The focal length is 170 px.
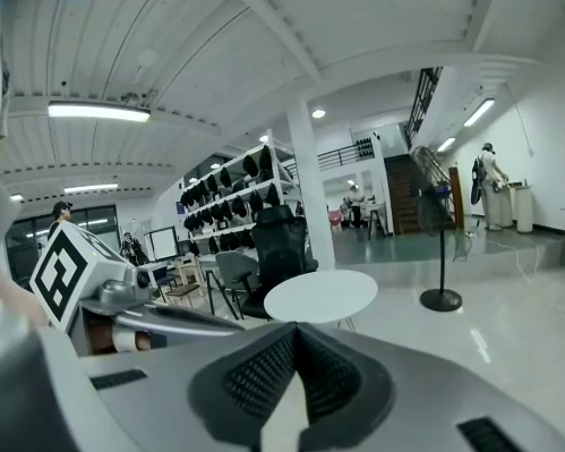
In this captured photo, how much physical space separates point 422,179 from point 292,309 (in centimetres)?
149.7

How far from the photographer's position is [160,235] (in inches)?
87.64

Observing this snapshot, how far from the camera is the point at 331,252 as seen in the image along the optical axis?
2.09 metres

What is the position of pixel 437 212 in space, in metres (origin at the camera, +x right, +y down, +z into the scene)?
(1.283, -0.137, 1.096)

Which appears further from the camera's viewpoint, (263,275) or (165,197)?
(165,197)

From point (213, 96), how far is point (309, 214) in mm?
2129

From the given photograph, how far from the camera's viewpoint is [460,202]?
7.850 ft

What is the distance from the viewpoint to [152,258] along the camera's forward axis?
2.25 meters

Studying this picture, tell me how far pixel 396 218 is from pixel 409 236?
1.627 ft

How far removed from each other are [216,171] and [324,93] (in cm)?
178.6

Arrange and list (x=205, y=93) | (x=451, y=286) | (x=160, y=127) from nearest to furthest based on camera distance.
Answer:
(x=451, y=286) < (x=205, y=93) < (x=160, y=127)

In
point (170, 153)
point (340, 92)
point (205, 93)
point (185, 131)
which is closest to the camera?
point (205, 93)

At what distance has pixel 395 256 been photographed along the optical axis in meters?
1.92

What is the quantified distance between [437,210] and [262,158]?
1723 mm

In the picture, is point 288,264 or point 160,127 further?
point 160,127

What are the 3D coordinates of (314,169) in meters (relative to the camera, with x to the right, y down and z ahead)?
(0.388, -0.716, 2.079)

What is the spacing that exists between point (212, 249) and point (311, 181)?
1692 millimetres

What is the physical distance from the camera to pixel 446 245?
73.39 inches

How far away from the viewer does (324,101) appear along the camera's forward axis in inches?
209.56

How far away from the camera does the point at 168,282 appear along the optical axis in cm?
261.2

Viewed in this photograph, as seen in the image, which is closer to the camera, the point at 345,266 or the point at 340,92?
the point at 345,266

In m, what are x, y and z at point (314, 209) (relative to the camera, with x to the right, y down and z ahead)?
(0.392, -0.214, 2.097)

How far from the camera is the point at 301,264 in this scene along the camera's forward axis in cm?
142.1
